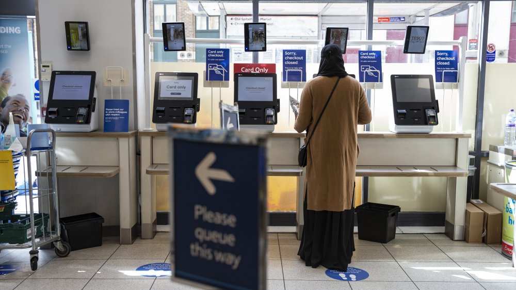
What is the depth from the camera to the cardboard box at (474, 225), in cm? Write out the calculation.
Edges: (472, 203), (470, 243)
True size across the line of sight ~ 39.2 cm
Size in pixels = sqrt((472 - 470)**2 + (243 - 203)**2) = 40 px
Focal length ~ 430 px
Distance from the camera = focal length * true size / size in pixels = 430 * 39.2 / 40 = 421.4 cm
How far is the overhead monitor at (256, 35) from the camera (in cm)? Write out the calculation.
Edges: (255, 22), (255, 51)
True size across the line of sight ~ 30.1 cm
Size in pixels = 51 - 22 = 29 px
Distance from the camera = focal length * true size / size in pixels = 430 * 30.1 / 29 = 446.3 cm
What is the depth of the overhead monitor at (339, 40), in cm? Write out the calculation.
Edges: (343, 27), (343, 53)
True size across the line of sight ~ 27.0 cm
Size in pixels = 53 - 27 = 26 px
Distance from the camera = focal length * true size / size in pixels = 430 * 27.0 / 26 = 446.5 cm
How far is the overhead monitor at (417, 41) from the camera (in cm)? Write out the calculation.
Edges: (415, 25), (415, 53)
True size across the line of sight ~ 29.4 cm
Size in pixels = 53 - 25 = 28 px
Distance from the camera = focal length * true size / size in pixels = 430 * 29.4 / 28 = 451.5 cm
